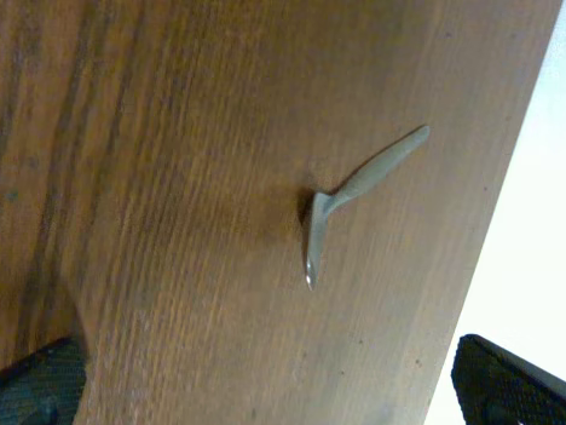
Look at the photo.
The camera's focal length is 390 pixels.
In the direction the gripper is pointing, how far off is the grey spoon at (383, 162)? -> around 10.9 cm
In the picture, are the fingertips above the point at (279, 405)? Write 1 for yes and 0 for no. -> 1
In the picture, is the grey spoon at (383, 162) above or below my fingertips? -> above
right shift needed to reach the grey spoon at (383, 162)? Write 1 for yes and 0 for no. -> 1
